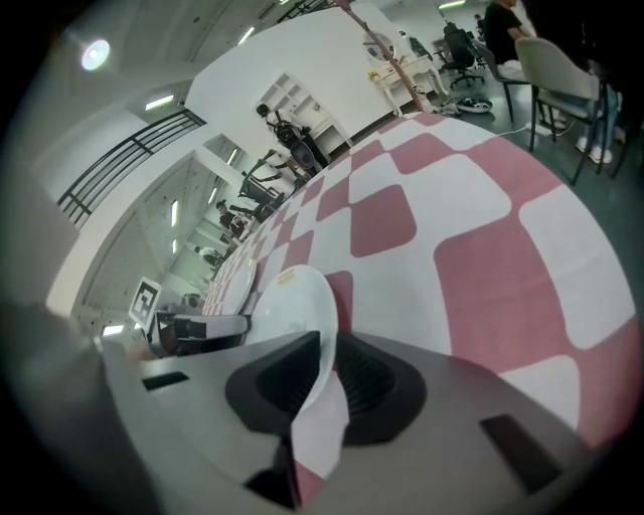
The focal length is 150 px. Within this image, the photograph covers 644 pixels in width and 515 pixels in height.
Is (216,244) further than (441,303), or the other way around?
(216,244)

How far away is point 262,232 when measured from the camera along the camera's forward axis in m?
0.465

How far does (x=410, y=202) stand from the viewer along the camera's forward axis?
0.407 feet

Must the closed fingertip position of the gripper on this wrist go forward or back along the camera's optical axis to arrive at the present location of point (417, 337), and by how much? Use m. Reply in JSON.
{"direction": "back", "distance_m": 0.033}

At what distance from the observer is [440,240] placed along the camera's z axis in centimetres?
9.1

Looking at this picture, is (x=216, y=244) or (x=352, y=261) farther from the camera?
(x=216, y=244)

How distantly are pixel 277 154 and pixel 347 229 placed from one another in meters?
3.578

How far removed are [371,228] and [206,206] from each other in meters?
7.566

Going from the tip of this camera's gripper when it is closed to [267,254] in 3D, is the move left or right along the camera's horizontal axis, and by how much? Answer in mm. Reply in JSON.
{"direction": "left", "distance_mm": 127}

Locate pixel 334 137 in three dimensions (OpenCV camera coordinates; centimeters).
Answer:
(12.9, -251.7, 270.2)

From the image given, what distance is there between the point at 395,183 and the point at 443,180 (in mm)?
52

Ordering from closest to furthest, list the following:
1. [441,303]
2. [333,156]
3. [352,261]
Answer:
[441,303] → [352,261] → [333,156]

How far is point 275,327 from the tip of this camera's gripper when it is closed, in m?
0.085

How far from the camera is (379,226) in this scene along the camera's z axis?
0.136 m

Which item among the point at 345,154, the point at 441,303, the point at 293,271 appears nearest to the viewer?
the point at 441,303

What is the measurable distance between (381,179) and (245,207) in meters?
2.507

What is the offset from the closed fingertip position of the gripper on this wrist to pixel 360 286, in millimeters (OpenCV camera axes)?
(33, -30, 12)

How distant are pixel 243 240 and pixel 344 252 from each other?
3.340m

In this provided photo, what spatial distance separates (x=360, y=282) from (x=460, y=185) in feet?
0.382

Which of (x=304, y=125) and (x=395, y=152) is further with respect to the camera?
(x=304, y=125)

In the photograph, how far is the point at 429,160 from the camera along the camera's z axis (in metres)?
0.129

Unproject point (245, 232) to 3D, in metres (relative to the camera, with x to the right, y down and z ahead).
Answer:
(-1.668, -0.486, 2.798)

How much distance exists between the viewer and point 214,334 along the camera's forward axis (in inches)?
5.89

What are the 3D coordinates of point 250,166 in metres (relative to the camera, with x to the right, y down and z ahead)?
(-2.874, -3.332, 4.730)

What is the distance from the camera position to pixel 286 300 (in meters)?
0.173

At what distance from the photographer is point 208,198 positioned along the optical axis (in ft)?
16.736

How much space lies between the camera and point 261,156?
3.080 meters
